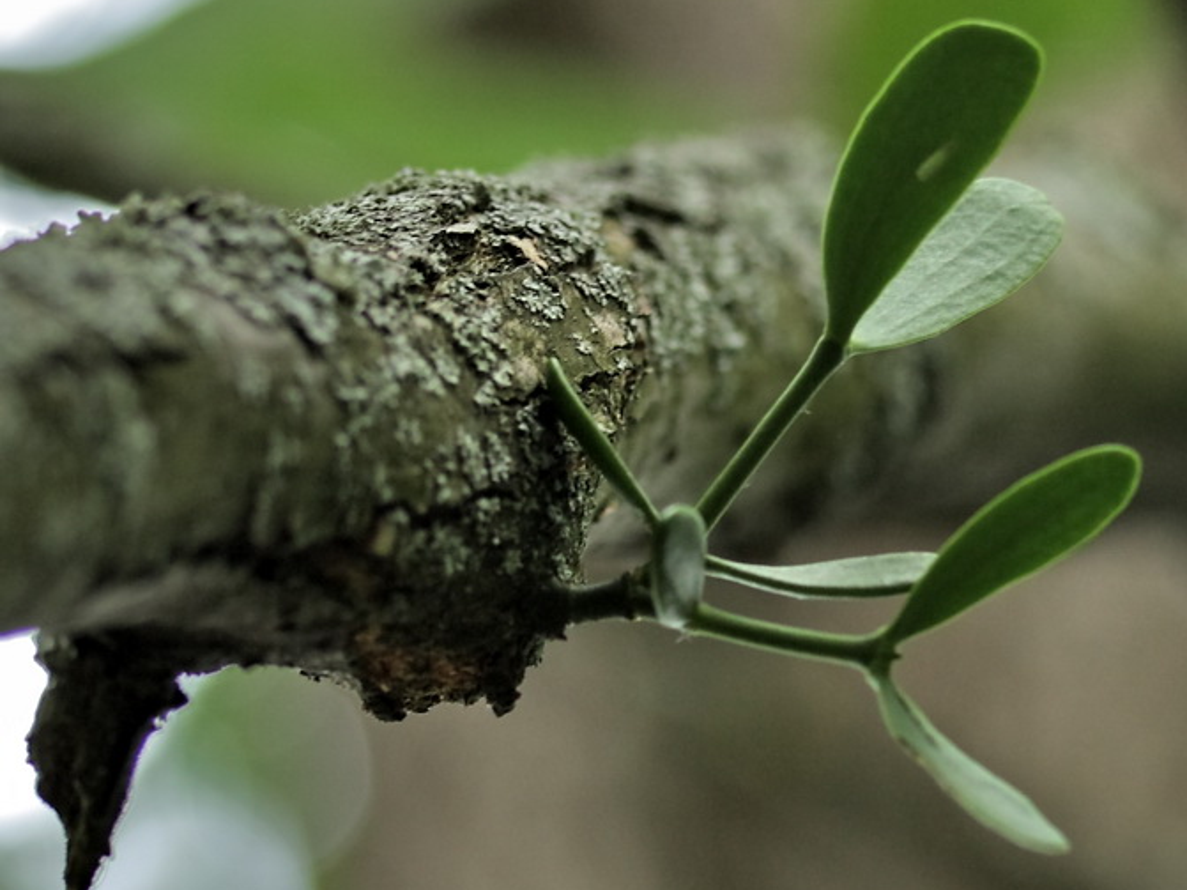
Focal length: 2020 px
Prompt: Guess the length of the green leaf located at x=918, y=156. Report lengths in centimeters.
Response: 4.4 centimetres

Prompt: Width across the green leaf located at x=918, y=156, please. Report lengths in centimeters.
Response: 1.6 centimetres

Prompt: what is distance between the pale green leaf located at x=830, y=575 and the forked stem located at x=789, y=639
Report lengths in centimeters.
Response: 1.9 centimetres

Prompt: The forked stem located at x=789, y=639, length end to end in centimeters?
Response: 2.6 centimetres

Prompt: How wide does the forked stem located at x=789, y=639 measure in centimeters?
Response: 0.3 centimetres

